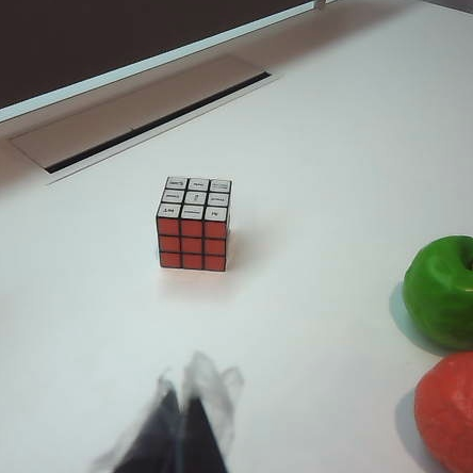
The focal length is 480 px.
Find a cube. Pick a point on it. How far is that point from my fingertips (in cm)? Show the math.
Where the fingertips would meet: pixel (180, 412), depth ≈ 9.5 cm
Cube: pixel (193, 212), depth ≈ 38.6 cm
Ahead = object depth - fingertip depth = 38.6 - 9.5 = 29.1 cm
Right of the fingertips ≈ -1.8 cm
Down from the fingertips ≈ -4.3 cm
Total distance = √(ahead² + right² + down²) = √(29.1² + (-1.8)² + (-4.3)²) = 29.5 cm
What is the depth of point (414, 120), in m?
0.628
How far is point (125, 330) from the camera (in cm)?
36.7
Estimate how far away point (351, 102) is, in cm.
66.0
